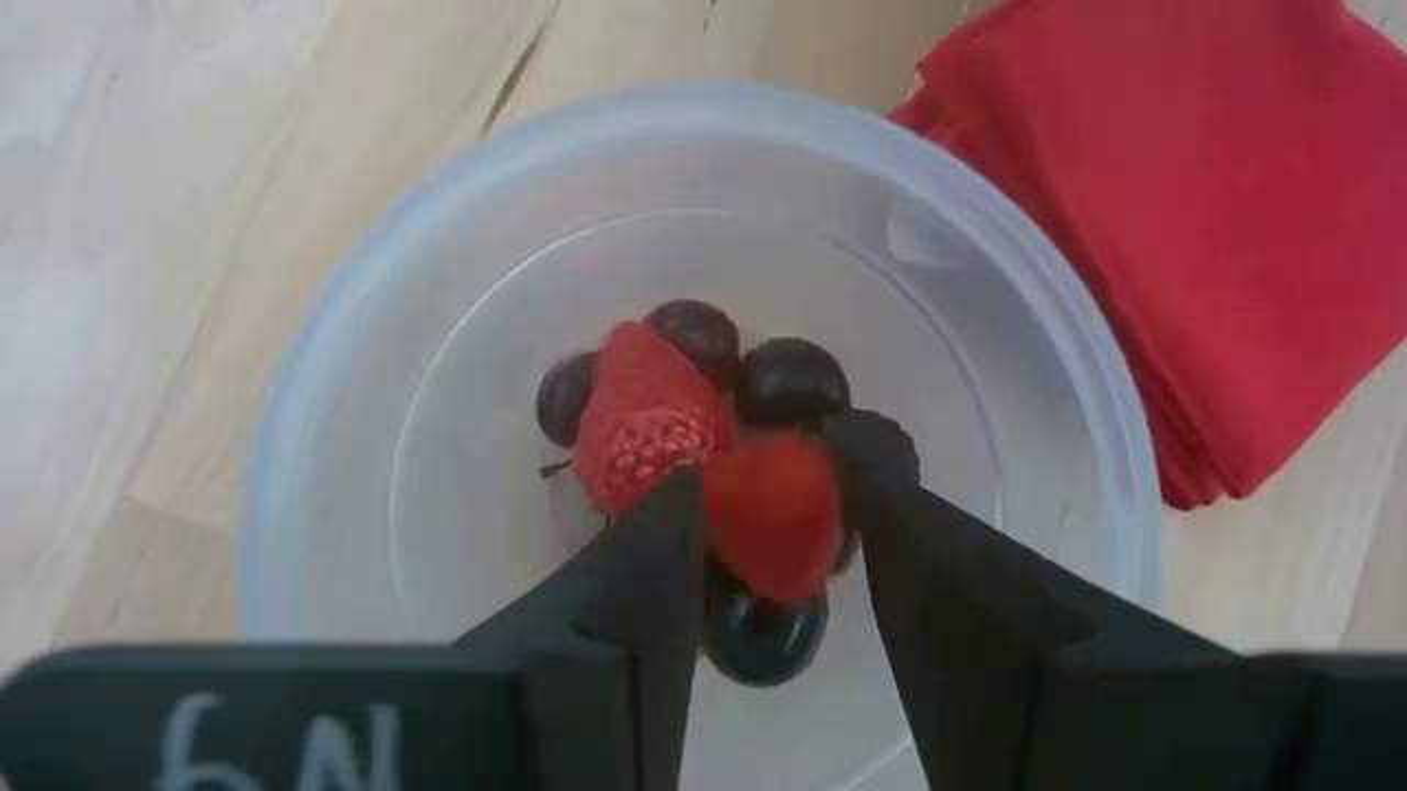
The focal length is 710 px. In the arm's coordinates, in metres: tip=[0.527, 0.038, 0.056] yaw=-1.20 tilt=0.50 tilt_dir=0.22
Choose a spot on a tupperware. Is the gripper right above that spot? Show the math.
Tupperware: pixel (377, 442)
Where the gripper would land: (770, 513)
Gap right in the image ≈ -0.080 m
Gap up in the image ≈ 0.014 m
Image right, in the arm's axes = (cos(yaw), sin(yaw)) = (cos(-1.20), sin(-1.20)) = (0.362, -0.932)
Image up, in the arm's axes = (-sin(yaw), cos(yaw)) = (0.932, 0.362)
Move = gap right × image right + gap up × image up = -0.080 × (0.362, -0.932) + 0.014 × (0.932, 0.362) = (-0.016, 0.080) m
Target = tip + move = (0.527, 0.038) + (-0.016, 0.080) = (0.511, 0.118) m
Distance to move = √((-0.016)² + 0.080²) = 0.082 m
Lined up (within 0.02 m)? 0.082 ≥ 0.02, so no
